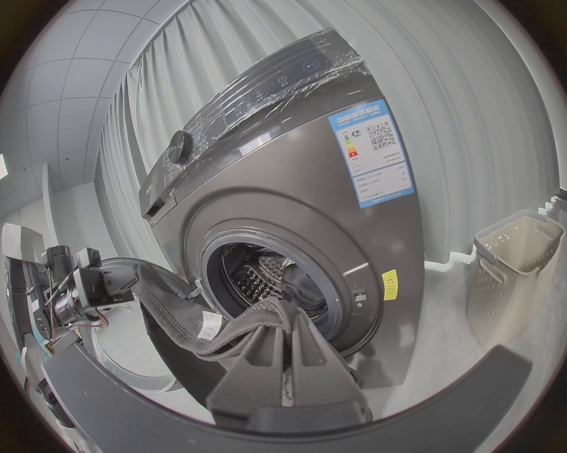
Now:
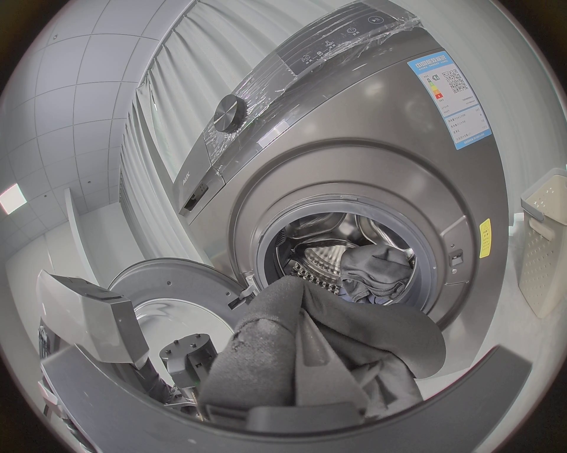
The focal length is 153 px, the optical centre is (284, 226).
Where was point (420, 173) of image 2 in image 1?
[324, 223]
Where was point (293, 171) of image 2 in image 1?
[224, 205]
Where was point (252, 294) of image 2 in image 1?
[199, 294]
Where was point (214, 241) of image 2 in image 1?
[170, 247]
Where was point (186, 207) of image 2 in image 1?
[148, 213]
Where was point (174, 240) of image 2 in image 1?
[143, 231]
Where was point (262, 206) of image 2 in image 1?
[204, 227]
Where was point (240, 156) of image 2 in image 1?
[187, 185]
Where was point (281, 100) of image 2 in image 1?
[215, 147]
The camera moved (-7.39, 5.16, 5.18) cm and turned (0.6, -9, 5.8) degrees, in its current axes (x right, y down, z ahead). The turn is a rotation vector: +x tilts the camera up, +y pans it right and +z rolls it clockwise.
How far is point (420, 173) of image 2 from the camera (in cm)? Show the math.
Match in image 1: (324, 223)
Lens distortion: too large to triangulate
Estimated depth ≈ 13.0 cm
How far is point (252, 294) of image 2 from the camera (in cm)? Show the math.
Match in image 1: (199, 294)
Lens distortion: too large to triangulate
Estimated depth ≈ 33.8 cm
